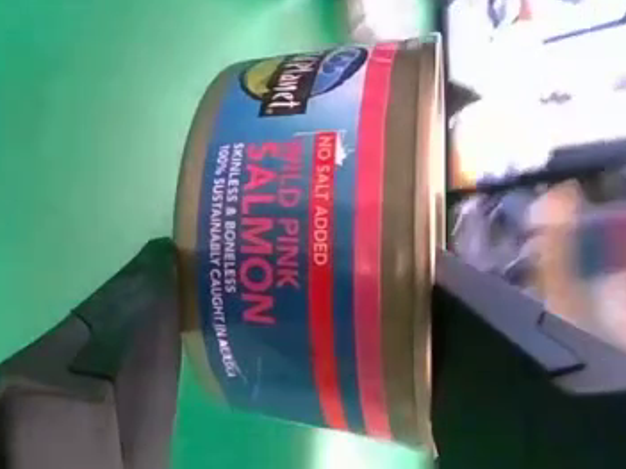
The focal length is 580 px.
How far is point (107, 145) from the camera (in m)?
0.27
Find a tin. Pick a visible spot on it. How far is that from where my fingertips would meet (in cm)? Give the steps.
Where the fingertips would meet: pixel (304, 264), depth ≈ 10.9 cm
Tin: pixel (311, 179), depth ≈ 9.0 cm
Ahead = object depth - fingertip depth = 9.0 - 10.9 = -1.9 cm
Right of the fingertips ≈ -0.1 cm
Down from the fingertips ≈ -1.7 cm
Total distance = √(ahead² + right² + down²) = √((-1.9)² + (-0.1)² + (-1.7)²) = 2.6 cm
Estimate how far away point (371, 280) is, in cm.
8.5
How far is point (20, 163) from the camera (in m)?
0.23
